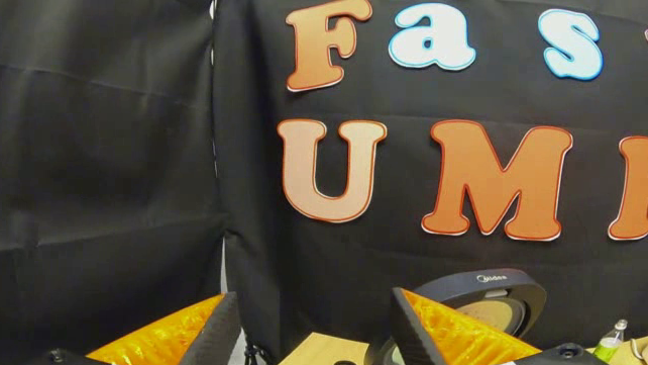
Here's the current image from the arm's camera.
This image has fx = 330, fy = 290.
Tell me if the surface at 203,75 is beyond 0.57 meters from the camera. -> yes
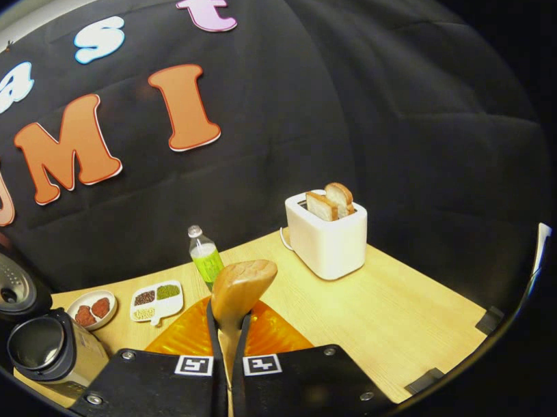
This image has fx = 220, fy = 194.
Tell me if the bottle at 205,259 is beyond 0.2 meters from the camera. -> yes
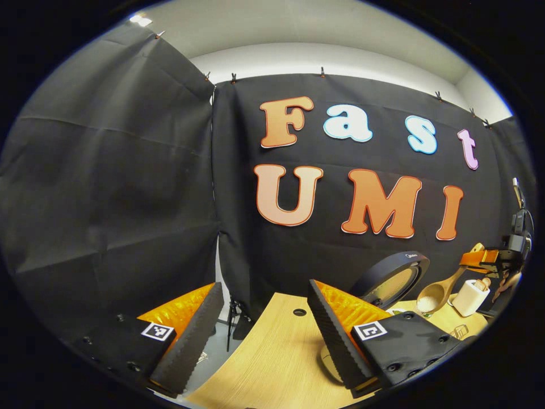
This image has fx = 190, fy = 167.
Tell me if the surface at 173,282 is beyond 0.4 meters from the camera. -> yes
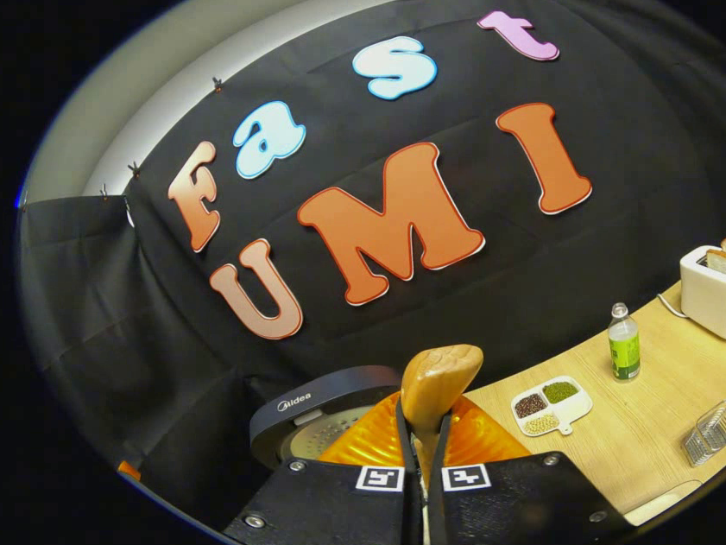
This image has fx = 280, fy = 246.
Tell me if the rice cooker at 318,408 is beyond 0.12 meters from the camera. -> yes
